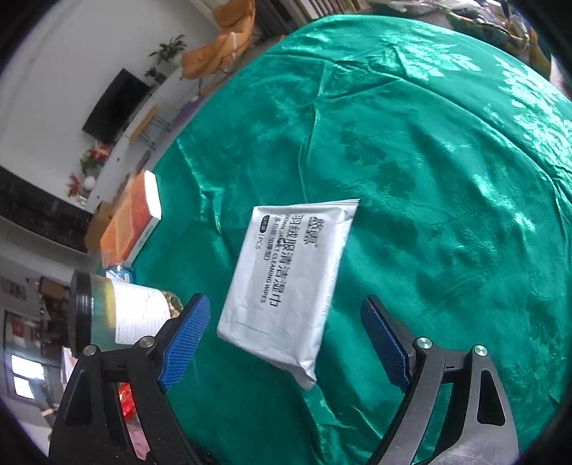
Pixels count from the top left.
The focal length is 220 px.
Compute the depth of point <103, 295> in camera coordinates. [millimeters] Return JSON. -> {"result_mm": 137}
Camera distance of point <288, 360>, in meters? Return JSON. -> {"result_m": 0.113}
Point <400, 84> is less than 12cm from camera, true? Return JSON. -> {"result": false}
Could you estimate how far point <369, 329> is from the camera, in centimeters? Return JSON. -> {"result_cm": 9.7}
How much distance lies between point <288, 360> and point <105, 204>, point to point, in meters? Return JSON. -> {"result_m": 3.156}
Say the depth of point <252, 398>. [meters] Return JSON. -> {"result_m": 0.134}
